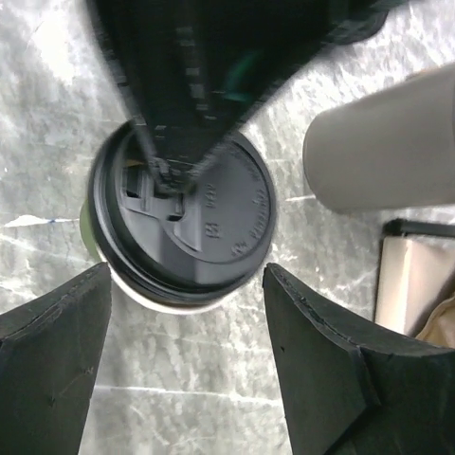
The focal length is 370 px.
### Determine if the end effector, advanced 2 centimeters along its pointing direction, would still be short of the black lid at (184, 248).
no

